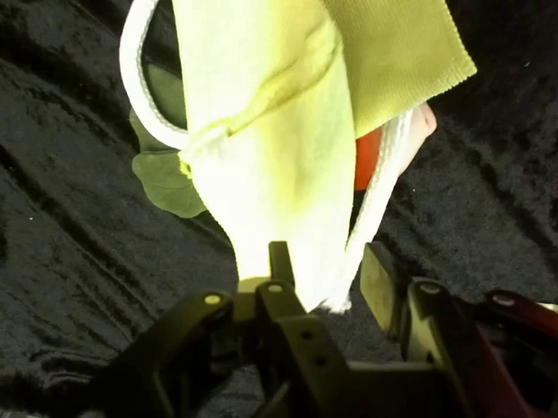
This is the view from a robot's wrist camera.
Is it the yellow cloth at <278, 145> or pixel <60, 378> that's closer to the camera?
the yellow cloth at <278, 145>
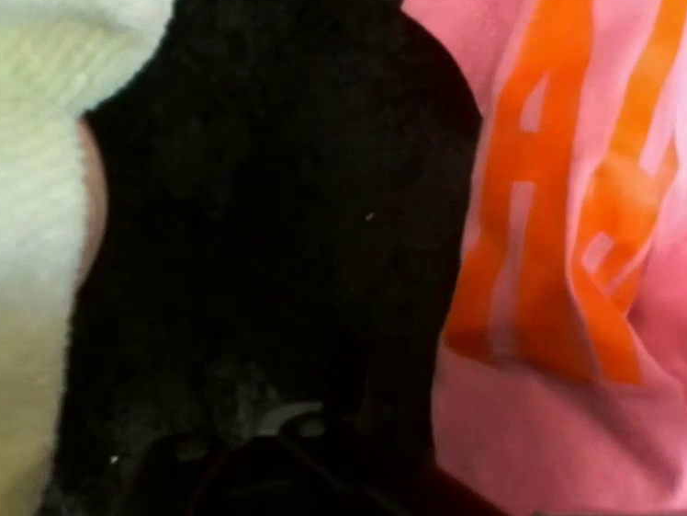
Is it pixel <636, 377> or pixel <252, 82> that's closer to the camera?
pixel <636, 377>
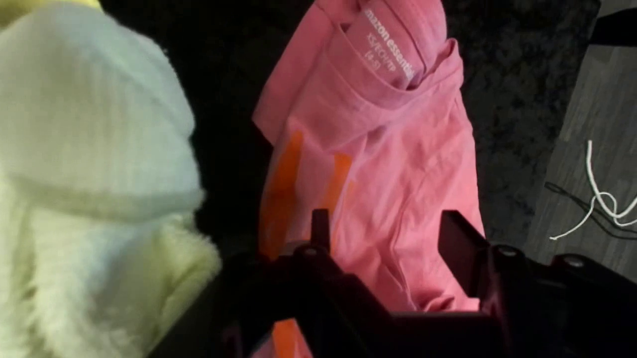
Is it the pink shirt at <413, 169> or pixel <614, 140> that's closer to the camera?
the pink shirt at <413, 169>
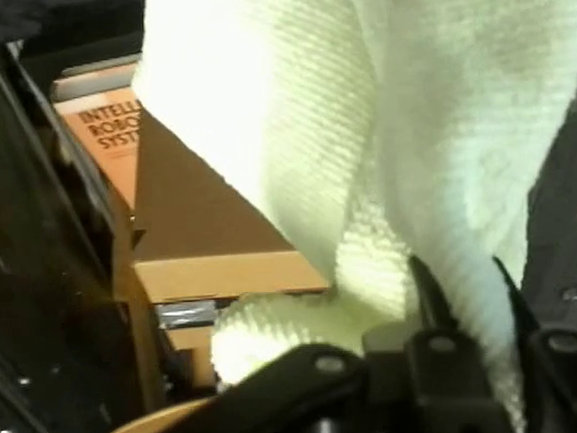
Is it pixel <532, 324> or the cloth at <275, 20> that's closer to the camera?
pixel <532, 324>
